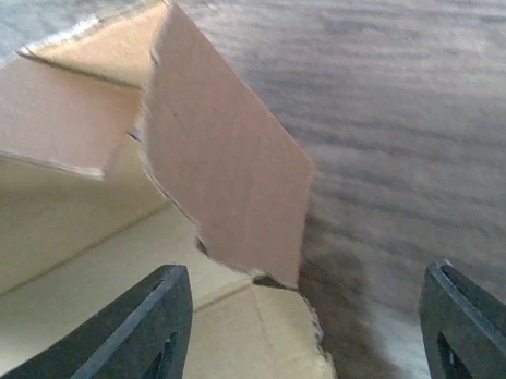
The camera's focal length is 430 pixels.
Prompt: For alignment with the paper box at (116, 148), would you move the gripper left or right?
Response: left

Prompt: From the end effector's own viewpoint, up or down to point at the paper box at (116, 148)?
Response: up

Prompt: In the direction the fingers point, how far is the paper box at (116, 148) ahead of the jaws? (in inches)
Response: 1.1 in

